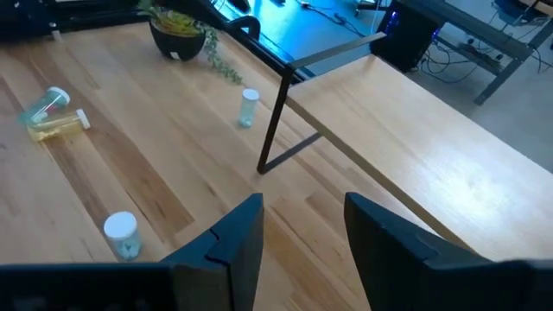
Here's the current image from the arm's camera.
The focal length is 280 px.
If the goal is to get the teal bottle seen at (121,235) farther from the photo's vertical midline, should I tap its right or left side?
right
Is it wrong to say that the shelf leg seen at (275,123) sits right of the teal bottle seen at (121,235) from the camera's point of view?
no
